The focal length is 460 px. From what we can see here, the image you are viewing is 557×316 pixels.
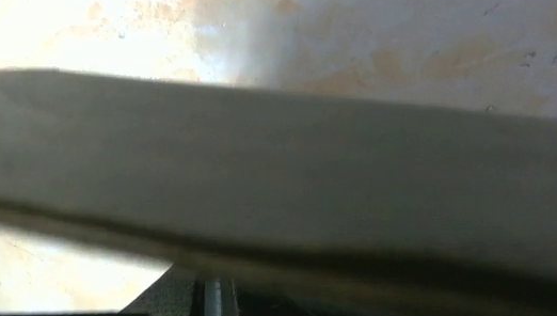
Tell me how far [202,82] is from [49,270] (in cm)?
12.1

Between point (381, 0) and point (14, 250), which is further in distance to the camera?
point (14, 250)

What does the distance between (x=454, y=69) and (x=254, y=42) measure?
5.7 cm

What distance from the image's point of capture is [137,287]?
0.19 meters

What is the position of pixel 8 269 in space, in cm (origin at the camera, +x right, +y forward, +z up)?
(-13.0, 20.5, -5.4)

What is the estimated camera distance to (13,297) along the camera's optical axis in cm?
21.2

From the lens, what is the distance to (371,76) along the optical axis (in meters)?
0.14

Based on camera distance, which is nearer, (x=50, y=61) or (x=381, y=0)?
(x=381, y=0)

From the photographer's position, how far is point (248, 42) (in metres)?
0.14

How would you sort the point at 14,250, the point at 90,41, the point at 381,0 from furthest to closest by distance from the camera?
the point at 14,250
the point at 90,41
the point at 381,0

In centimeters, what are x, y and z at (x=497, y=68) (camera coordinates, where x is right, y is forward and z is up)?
(5.8, 13.3, 2.4)

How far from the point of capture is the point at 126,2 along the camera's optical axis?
0.14 m

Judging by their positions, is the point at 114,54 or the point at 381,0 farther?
the point at 114,54

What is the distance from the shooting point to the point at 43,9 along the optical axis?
0.15m

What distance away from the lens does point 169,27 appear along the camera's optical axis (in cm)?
14.5

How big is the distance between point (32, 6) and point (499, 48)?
14.6 centimetres

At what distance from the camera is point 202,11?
0.14m

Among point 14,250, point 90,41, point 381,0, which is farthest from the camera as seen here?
point 14,250

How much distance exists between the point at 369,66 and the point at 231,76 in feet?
0.14

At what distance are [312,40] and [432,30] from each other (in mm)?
32

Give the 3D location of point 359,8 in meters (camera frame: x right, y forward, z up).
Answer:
(0.022, 0.134, 0.041)

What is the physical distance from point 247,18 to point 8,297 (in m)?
0.18

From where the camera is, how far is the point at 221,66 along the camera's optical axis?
147 mm
